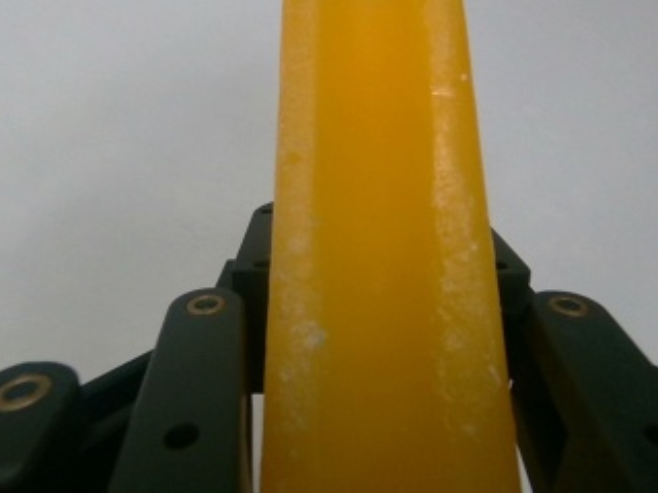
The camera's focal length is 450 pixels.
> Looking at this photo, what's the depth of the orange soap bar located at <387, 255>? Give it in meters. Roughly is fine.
0.07
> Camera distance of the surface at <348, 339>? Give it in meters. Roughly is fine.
0.07
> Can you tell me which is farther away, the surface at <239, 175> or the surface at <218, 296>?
surface at <239, 175>
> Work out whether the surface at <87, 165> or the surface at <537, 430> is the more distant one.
surface at <87, 165>
